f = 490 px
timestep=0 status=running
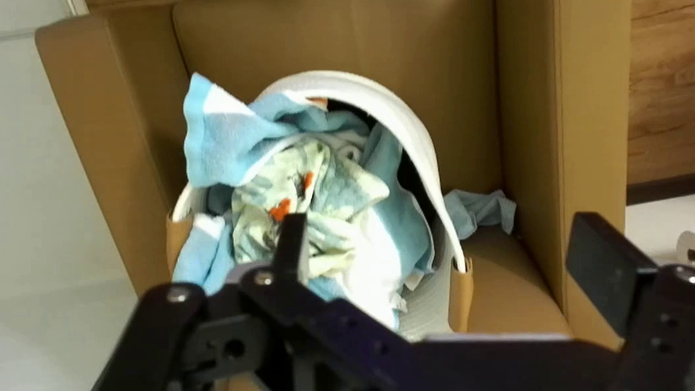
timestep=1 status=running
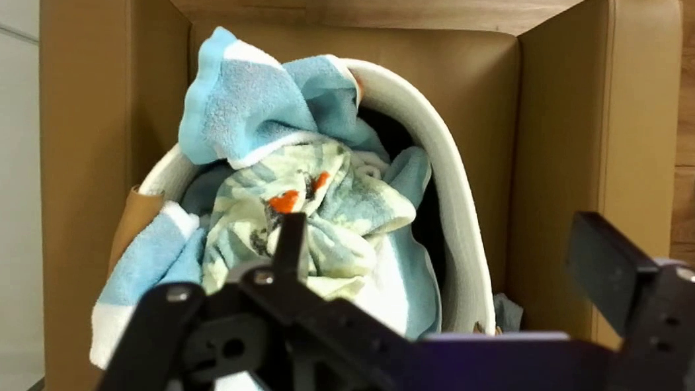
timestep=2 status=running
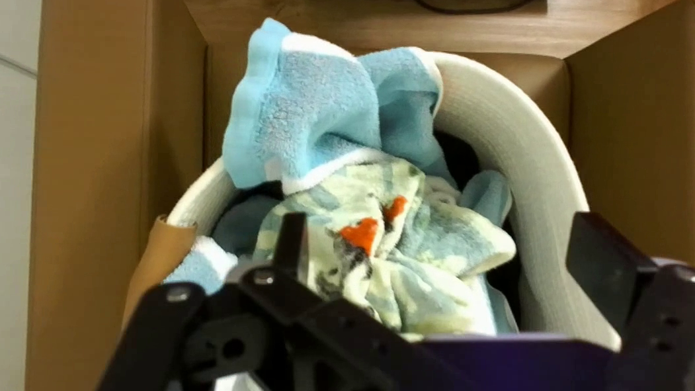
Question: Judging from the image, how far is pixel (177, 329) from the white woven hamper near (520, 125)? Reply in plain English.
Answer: I get 343 millimetres.

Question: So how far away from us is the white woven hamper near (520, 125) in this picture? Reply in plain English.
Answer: I'd estimate 383 millimetres.

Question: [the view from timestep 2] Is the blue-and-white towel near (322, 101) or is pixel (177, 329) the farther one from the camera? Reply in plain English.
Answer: The blue-and-white towel near (322, 101) is the more distant one.

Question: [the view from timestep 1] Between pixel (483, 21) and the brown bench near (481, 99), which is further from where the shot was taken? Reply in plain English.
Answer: It would be pixel (483, 21).

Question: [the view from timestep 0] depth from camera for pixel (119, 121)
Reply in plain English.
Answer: Roughly 644 millimetres from the viewpoint.

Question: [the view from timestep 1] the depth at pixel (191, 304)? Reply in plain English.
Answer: Around 104 millimetres.

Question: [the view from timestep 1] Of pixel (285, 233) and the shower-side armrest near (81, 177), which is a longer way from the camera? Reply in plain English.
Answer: The shower-side armrest near (81, 177) lies farther out.

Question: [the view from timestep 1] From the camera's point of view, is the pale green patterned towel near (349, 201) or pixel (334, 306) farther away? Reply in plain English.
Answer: The pale green patterned towel near (349, 201) is deeper.

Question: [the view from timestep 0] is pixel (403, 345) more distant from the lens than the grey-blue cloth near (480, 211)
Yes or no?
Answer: no

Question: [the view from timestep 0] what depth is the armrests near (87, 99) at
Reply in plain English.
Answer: Its depth is about 632 millimetres.

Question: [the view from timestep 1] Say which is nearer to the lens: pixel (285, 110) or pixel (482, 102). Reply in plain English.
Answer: The nearer one is pixel (285, 110).

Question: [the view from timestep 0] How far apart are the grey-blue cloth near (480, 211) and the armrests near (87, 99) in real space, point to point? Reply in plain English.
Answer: Looks like 680 millimetres.

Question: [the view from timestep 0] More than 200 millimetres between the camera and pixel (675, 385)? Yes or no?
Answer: no

